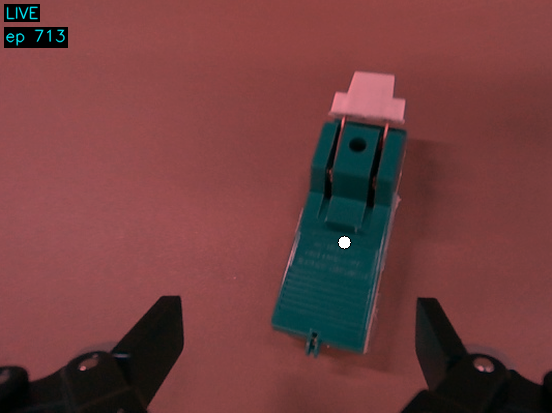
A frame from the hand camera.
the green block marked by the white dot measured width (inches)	1.8
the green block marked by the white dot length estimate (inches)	5.6
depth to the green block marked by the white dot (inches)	7.6
